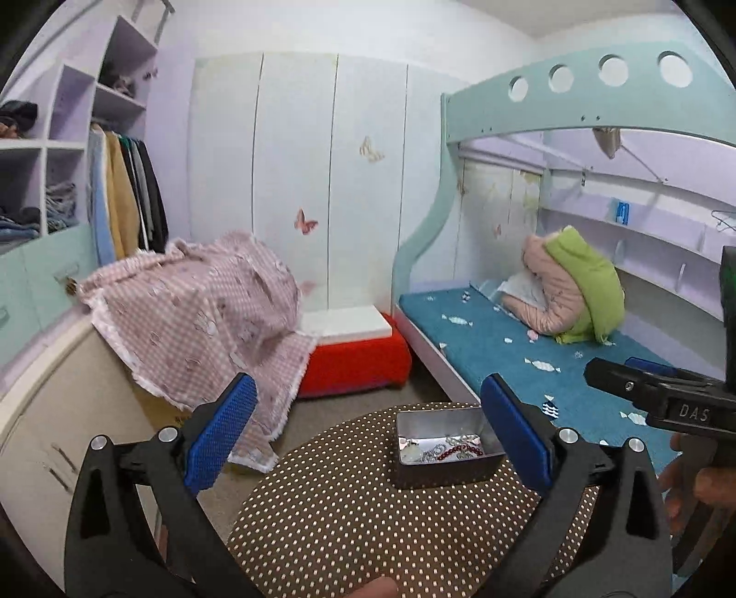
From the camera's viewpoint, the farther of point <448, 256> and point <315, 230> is point <448, 256>.
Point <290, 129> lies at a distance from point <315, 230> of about 0.55 m.
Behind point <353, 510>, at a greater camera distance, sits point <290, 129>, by 0.92 m.
